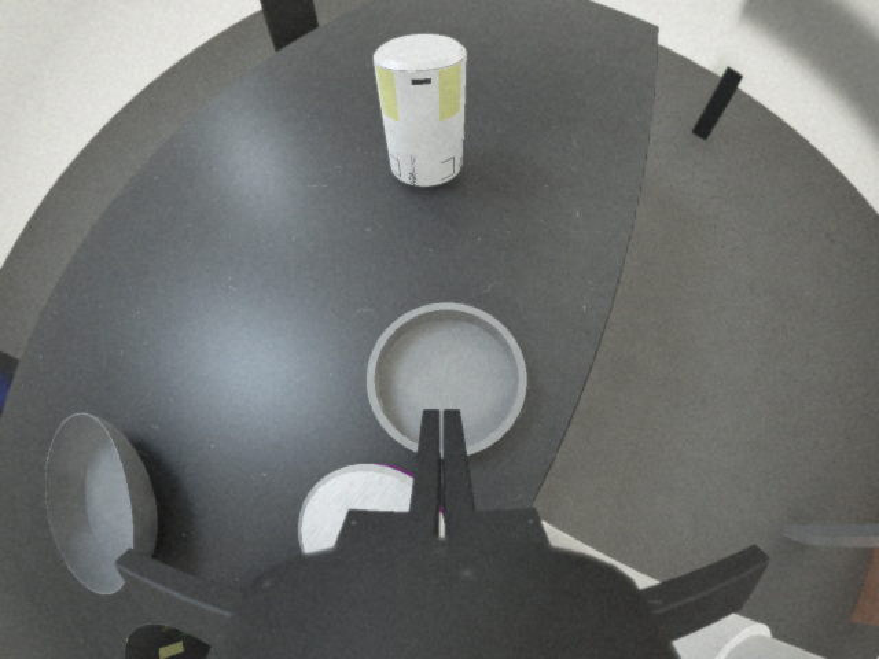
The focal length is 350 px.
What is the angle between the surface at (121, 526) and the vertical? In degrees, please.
90°.
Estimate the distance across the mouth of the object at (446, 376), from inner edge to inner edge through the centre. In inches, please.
3.5 inches.
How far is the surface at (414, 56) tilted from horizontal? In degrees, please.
1°.
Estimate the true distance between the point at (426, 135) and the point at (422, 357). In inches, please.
6.5 inches.
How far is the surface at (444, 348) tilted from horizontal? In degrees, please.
0°.
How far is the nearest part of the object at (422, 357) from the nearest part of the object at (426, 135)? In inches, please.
4.8 inches.
